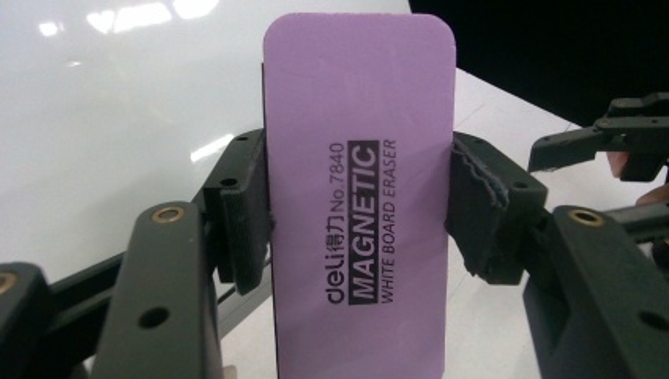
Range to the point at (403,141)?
0.093 m
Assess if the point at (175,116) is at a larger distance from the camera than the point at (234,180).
yes
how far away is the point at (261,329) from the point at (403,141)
0.155 m
